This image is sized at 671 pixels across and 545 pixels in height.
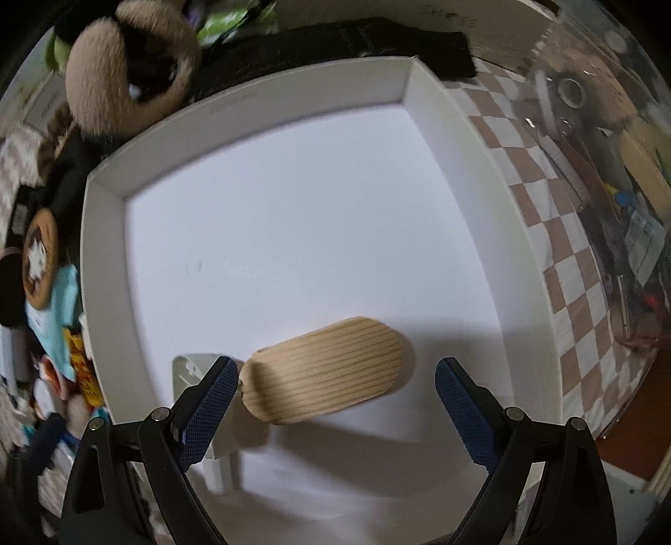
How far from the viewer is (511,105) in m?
0.18

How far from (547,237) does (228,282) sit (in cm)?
25.4

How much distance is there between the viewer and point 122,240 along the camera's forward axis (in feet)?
0.51

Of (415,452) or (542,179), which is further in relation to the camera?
(542,179)

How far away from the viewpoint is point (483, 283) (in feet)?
0.53

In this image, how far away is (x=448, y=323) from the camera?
0.16 meters

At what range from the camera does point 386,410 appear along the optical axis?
151 mm

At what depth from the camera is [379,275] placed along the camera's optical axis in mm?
160

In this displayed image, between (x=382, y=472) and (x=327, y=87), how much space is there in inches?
10.90

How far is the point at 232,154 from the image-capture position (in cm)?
16.8

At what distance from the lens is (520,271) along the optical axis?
4.96 inches

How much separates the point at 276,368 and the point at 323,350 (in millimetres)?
27

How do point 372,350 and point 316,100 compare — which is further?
point 316,100

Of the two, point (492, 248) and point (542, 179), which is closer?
point (492, 248)

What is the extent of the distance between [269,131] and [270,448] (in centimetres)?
23.2

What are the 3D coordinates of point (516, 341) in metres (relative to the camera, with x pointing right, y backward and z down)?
(0.120, -0.143, 0.036)

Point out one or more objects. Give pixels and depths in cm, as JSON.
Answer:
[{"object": "rounded oblong wooden block", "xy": [327, 373], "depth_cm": 12.8}]

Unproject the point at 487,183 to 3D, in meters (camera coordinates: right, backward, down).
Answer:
(0.091, -0.129, -0.064)
